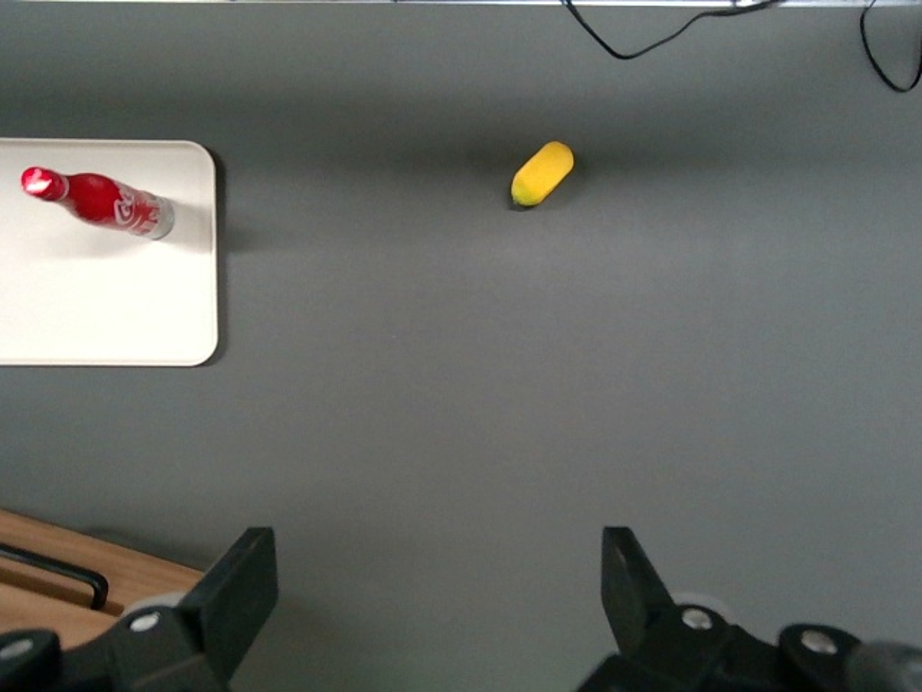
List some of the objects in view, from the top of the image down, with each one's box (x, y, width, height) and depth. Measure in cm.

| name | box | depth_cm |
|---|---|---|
| white tray | [0, 138, 218, 228] | 66.7 |
| red bottle | [22, 167, 152, 72] | 53.0 |

